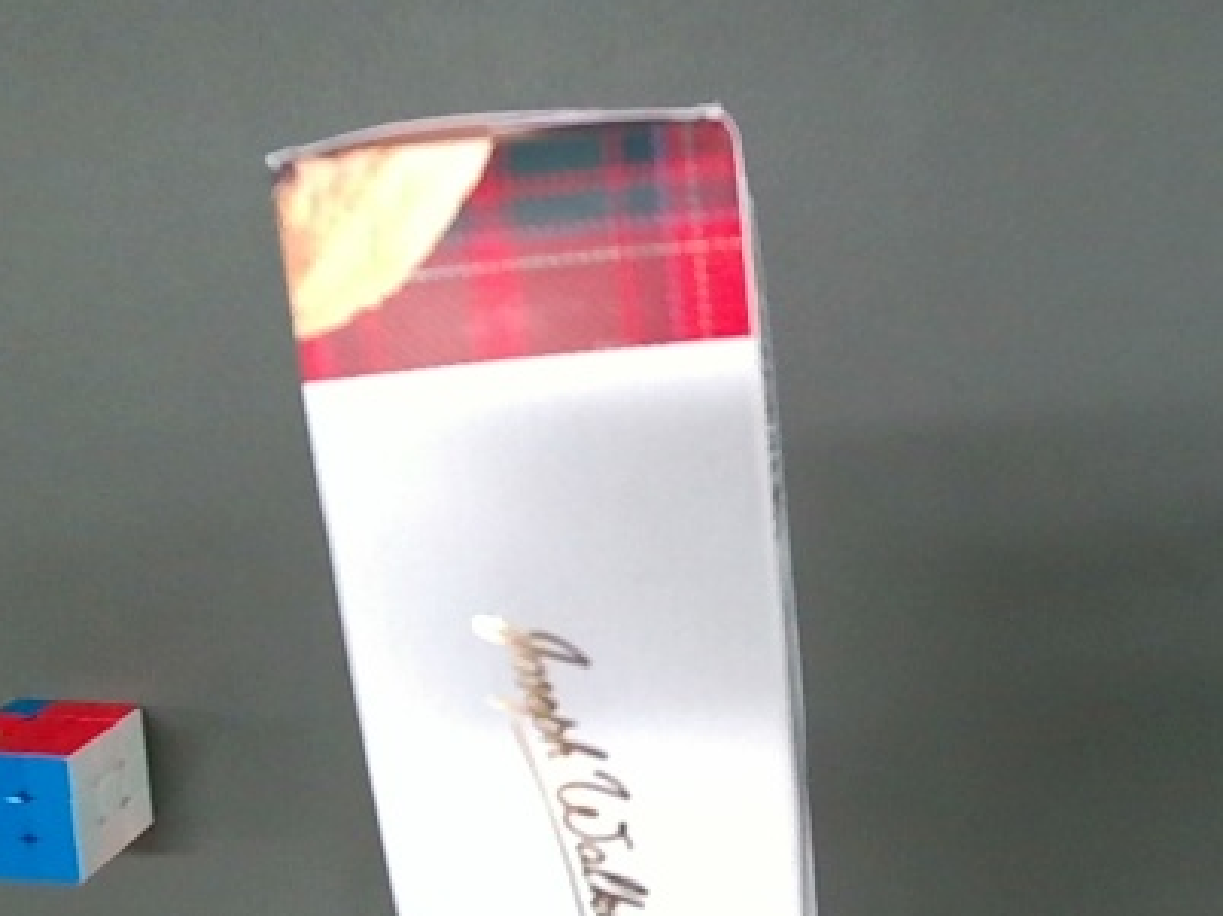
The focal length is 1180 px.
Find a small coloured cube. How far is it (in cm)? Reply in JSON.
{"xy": [44, 795], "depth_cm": 44.1}
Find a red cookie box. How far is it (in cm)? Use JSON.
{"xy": [552, 692], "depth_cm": 9.2}
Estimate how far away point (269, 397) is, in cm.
45.1
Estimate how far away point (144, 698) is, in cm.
48.4
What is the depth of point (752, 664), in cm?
9.2
